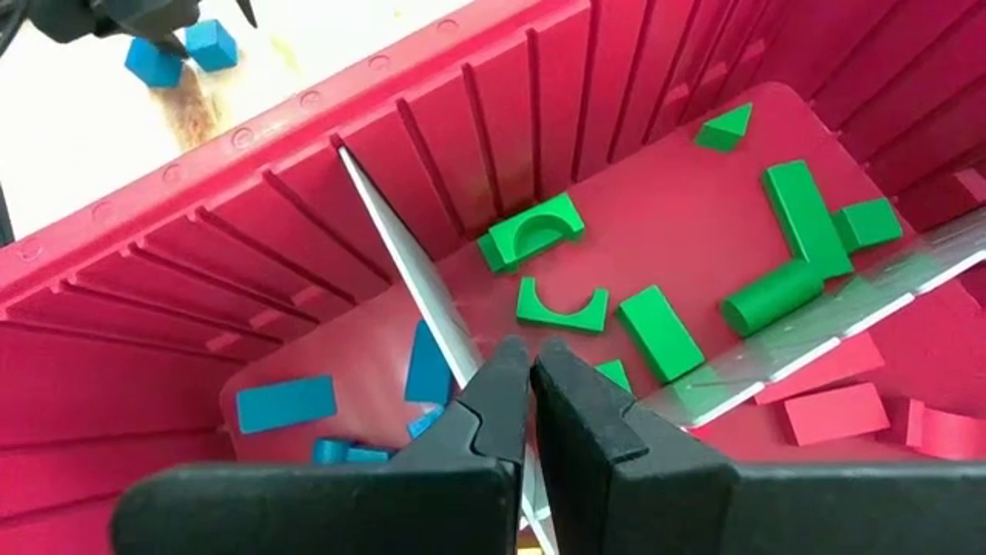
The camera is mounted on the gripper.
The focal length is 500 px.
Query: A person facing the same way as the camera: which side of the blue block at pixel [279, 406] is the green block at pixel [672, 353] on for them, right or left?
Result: right
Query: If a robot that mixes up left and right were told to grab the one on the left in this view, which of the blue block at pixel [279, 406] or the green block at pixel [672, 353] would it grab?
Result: the green block
